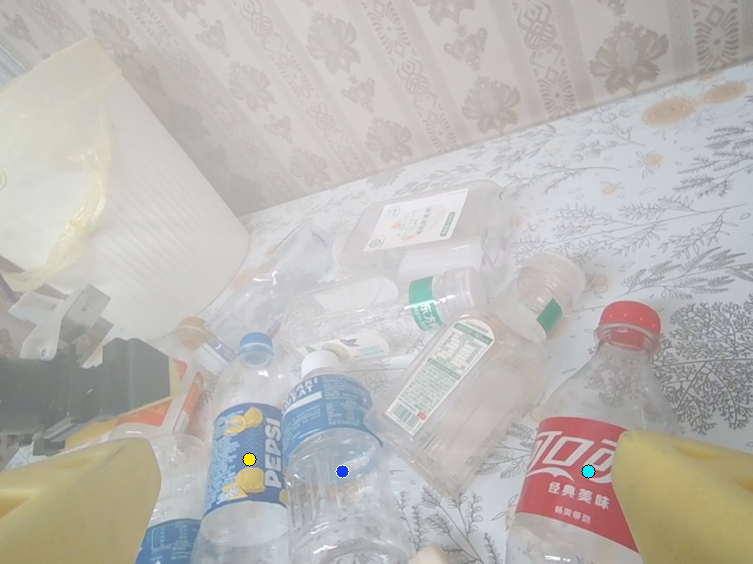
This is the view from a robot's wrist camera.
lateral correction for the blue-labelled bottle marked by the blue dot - 0.8 in left
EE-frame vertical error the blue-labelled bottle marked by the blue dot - 5.3 in down
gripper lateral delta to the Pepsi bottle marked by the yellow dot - 3.4 in left
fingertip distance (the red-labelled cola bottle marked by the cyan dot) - 5.3 in
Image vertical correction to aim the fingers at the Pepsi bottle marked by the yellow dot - down
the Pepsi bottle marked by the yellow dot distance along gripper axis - 6.1 in
